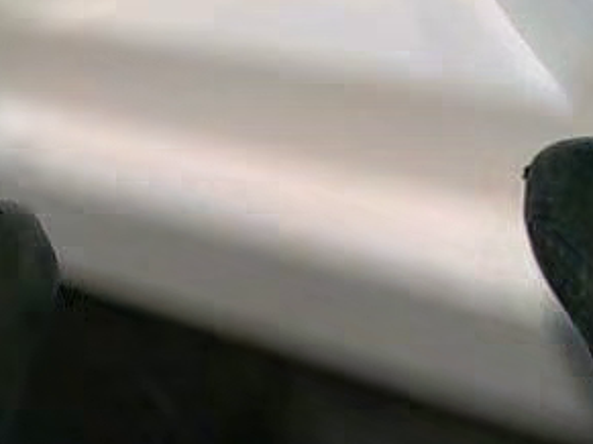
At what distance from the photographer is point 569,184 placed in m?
0.098

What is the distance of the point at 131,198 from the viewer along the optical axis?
149mm

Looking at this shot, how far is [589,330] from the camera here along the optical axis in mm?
95

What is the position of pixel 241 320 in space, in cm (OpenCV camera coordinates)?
(-1.0, 1.8, 15.6)

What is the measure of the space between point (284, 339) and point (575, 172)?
0.072 metres

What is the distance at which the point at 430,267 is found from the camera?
0.133 meters

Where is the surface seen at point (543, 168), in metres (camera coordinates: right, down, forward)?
(0.030, -0.007, 0.105)

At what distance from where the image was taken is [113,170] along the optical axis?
0.501 ft

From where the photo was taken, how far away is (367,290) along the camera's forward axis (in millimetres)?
138

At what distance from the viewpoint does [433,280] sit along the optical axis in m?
0.132

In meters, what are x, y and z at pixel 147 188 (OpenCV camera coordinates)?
(-0.027, -0.006, 0.149)

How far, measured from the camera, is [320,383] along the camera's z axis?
15.0 centimetres

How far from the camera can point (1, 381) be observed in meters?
0.085
